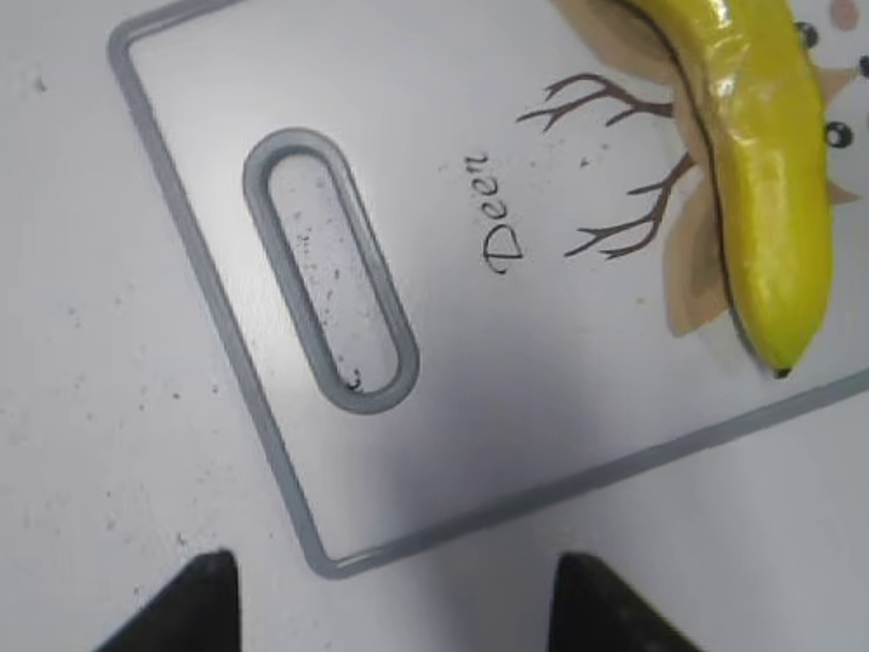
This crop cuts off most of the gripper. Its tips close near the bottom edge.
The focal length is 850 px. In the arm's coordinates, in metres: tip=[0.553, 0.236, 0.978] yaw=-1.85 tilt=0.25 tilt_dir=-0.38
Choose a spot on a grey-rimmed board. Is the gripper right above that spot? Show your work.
Grey-rimmed board: at (543, 386)
Going straight down, the gripper lands at: (374, 421)
Error right in the image ≈ 0.064 m
Error up in the image ≈ 0.014 m
Image right, in the arm's axes = (cos(yaw), sin(yaw)) = (cos(-1.85), sin(-1.85)) = (-0.276, -0.961)
Image up, in the arm's axes = (-sin(yaw), cos(yaw)) = (0.961, -0.276)
Move = error right × image right + error up × image up = 0.064 × (-0.276, -0.961) + 0.014 × (0.961, -0.276) = (-0.004, -0.065) m
Goal = tip + move = (0.553, 0.236) + (-0.004, -0.065) = (0.549, 0.171) m
Length of the move = √((-0.004)² + (-0.065)²) = 0.065 m
Lined up (within 0.02 m)? 0.065 ≥ 0.02, so no
